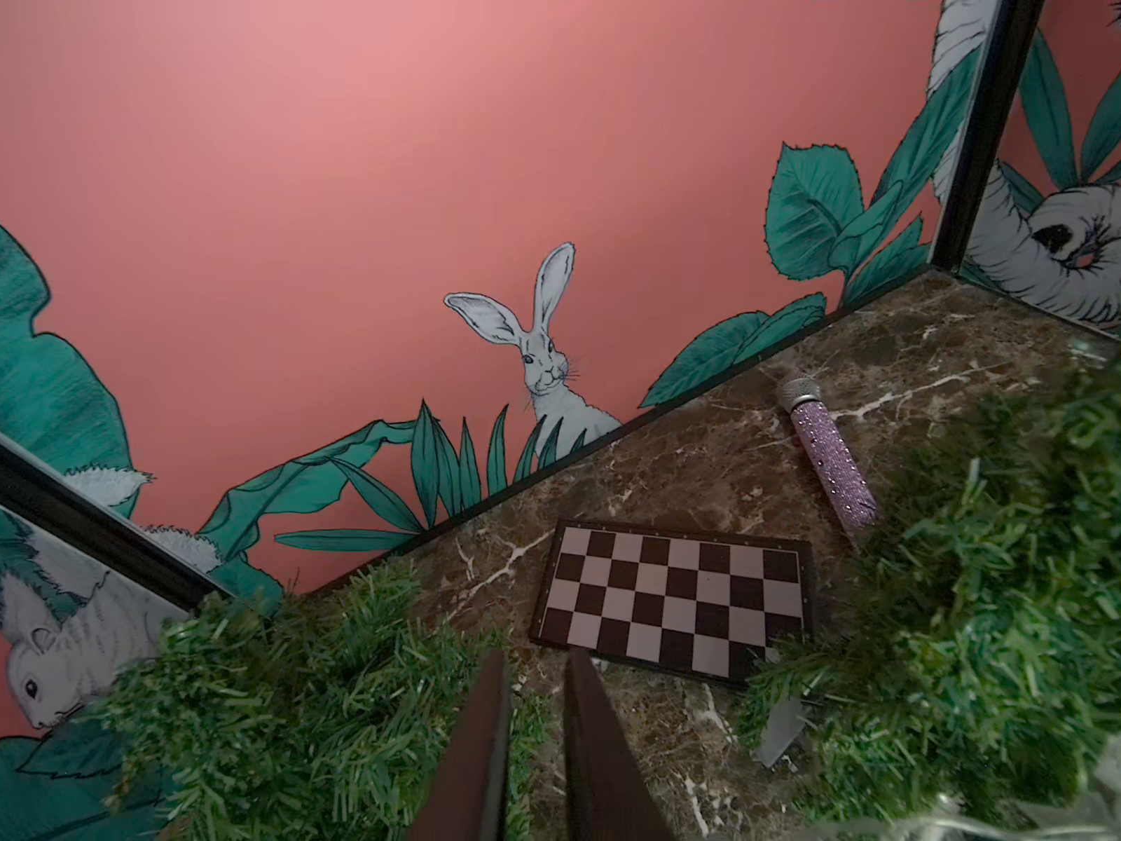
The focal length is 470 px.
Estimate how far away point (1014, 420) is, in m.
0.180
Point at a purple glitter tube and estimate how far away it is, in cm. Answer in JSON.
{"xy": [801, 398], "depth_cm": 60.1}
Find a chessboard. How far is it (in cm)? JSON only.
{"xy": [684, 603], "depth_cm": 49.5}
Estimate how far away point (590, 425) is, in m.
0.729
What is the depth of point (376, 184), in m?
0.464
